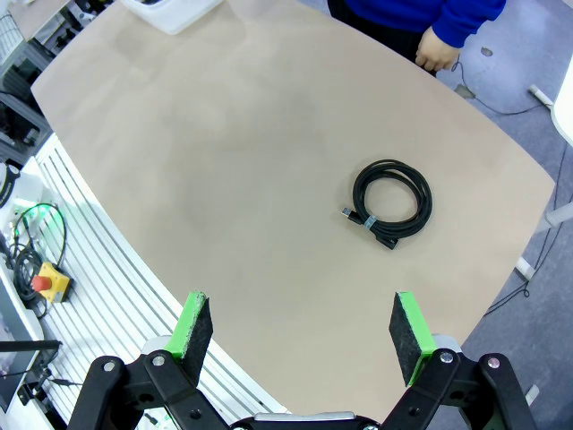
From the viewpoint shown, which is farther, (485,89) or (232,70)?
(485,89)

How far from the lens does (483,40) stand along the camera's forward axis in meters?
1.524

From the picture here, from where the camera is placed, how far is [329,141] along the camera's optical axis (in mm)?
526

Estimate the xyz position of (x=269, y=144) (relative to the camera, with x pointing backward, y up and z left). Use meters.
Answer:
(-0.538, 0.127, 0.032)

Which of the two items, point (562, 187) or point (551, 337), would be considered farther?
point (562, 187)

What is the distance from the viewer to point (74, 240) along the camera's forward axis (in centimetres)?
71.5

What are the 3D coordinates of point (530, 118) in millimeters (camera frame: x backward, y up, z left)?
(-1375, 559, -1329)

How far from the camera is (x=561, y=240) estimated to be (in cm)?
121.1

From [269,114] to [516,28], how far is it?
2154 mm

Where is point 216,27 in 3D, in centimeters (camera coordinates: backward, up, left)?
(-62.9, 43.2, 16.0)

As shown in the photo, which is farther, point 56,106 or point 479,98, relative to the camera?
point 479,98

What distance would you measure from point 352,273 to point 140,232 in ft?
1.188

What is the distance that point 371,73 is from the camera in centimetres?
55.0

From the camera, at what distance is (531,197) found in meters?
0.460

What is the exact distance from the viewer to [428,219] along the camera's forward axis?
1.493 ft

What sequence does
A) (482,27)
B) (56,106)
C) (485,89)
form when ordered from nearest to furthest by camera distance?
(56,106), (485,89), (482,27)

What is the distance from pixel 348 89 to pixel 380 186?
19.2 centimetres

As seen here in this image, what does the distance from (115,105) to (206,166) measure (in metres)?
0.291

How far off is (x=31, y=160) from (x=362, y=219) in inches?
39.27

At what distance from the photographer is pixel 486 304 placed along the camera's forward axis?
432mm

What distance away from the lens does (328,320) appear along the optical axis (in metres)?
0.459

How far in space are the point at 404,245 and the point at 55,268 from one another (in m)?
0.810

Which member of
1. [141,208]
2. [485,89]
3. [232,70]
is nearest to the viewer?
[141,208]
